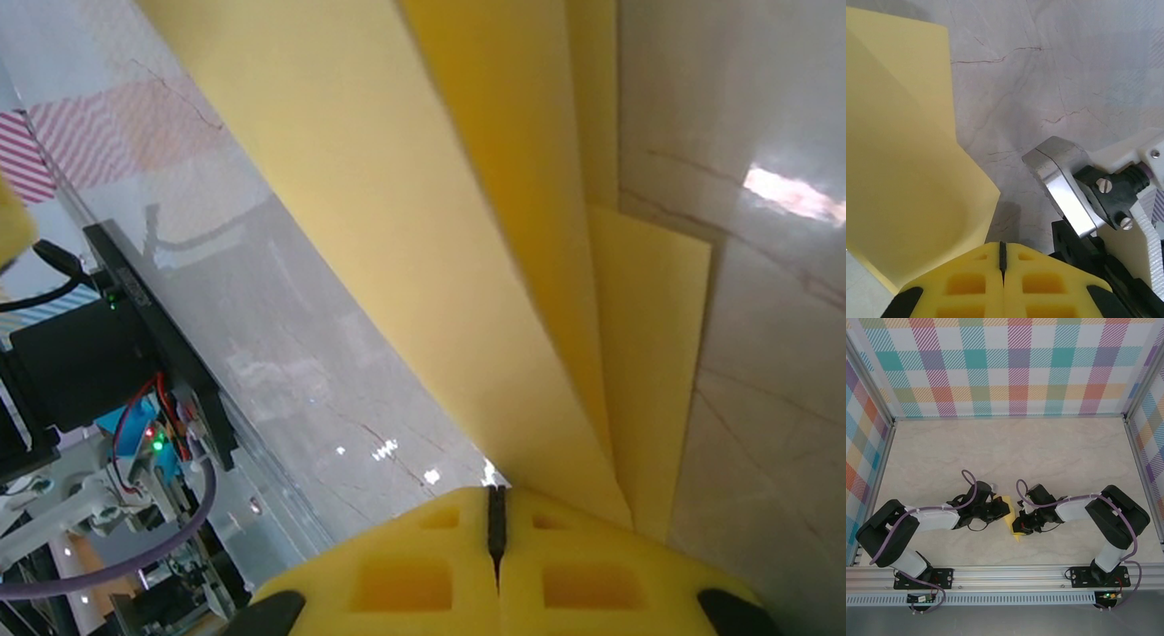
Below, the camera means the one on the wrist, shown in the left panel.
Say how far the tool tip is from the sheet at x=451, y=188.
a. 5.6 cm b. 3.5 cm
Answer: a
